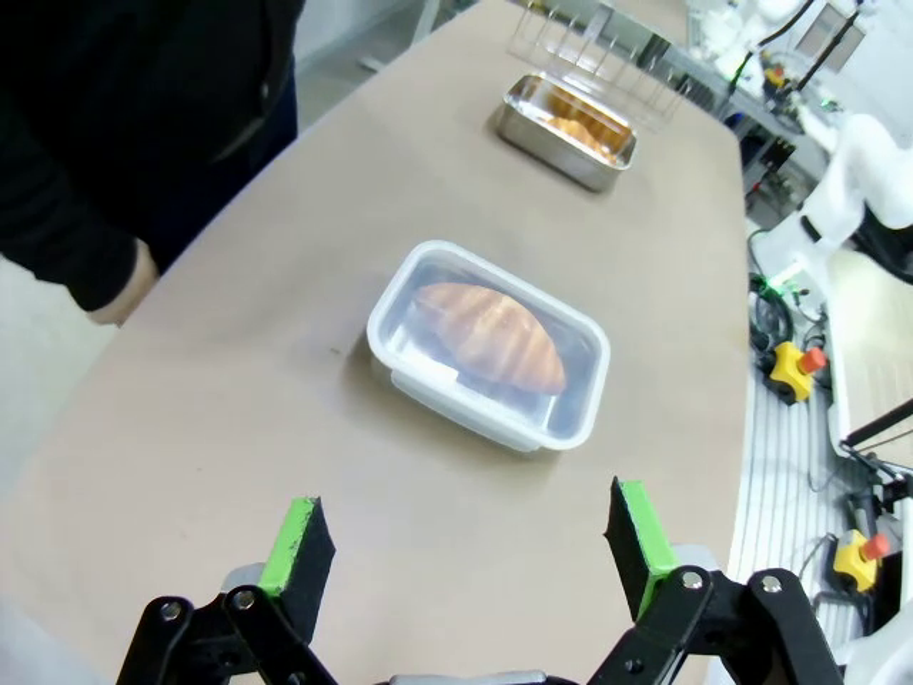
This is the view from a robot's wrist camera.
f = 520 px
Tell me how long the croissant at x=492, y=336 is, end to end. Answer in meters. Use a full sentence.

The longest visible dimension of the croissant at x=492, y=336 is 0.139 meters.

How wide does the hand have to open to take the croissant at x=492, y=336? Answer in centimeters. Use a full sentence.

In reality, the croissant at x=492, y=336 is 7.2 centimeters wide.

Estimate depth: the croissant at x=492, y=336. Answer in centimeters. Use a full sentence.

In this image, the depth of the croissant at x=492, y=336 is roughly 42.0 centimeters.

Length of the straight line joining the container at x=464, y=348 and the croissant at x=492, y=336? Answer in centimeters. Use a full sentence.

A straight line from the container at x=464, y=348 to the croissant at x=492, y=336 would be 2.5 centimeters long.

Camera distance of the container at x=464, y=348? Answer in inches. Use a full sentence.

From where the picture was taken, the container at x=464, y=348 is about 16.5 inches away.

